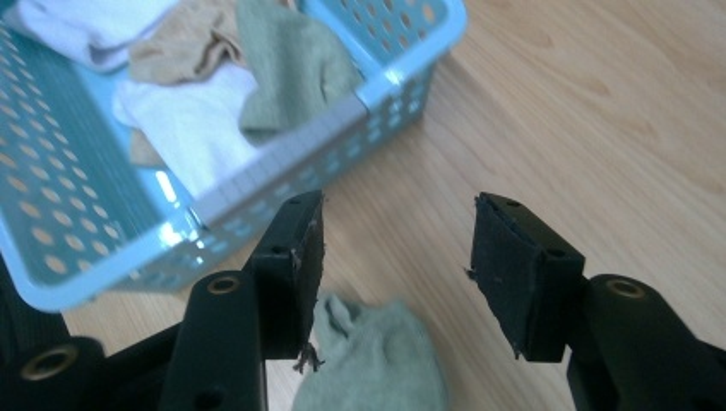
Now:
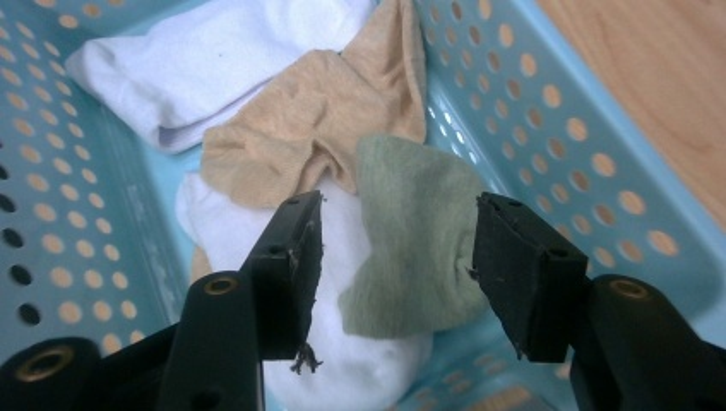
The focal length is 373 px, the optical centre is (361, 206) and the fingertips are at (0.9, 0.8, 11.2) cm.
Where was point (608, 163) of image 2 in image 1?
out of view
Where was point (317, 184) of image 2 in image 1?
[219, 63]
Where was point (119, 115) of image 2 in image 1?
[55, 49]
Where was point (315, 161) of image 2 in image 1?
[216, 46]
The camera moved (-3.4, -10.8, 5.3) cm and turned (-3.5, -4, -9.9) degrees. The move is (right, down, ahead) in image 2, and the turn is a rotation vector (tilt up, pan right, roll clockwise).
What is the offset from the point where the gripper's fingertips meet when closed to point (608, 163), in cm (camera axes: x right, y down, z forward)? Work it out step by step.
Same point in image 1: out of view, so can't triangulate
Estimated depth ≈ 12.3 cm
Right of the camera = (x - centre x) · depth / focal length = (608 - 361) · 12.3 / 373 = 8.1 cm
Down from the camera = (y - centre y) · depth / focal length = (163 - 206) · 12.3 / 373 = -1.4 cm
Offset = (right, down, depth) - fingertips = (8.1, -1.4, 12.3) - (0.9, 0.8, 11.2) = (7.2, -2.2, 1.1) cm
Between the fingers? no
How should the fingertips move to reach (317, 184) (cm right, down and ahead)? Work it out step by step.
Same point in image 1: (219, 63)
Lens distortion: small
Corrected for the turn = (219, 63) rotated by (3.5, 4, 9.9) degrees = (273, 19)
Shift in y = 19 - 184 = -165 px
Pixels from centre = 19 - 206 = -187 px
Depth = (focal length · move down - pixels from centre · move ahead) / shift = (373 · (-10.8) - (-187) · 5.3) / (-165) = (-4028.4 - (-991.1)) / (-165) = -3037.3 / (-165) = 18.4 cm
Right of the camera = (x - centre x) · depth / focal length = (317 - 361) · 18.4 / 373 = -2.2 cm
Down from the camera = (y - centre y) · depth / focal length = (184 - 206) · 18.4 / 373 = -1.1 cm
Offset = (right, down, depth) - fingertips = (-2.2, -1.1, 18.4) - (0.9, 0.8, 11.2) = (-3.1, -1.9, 7.2) cm
Between the fingers? no
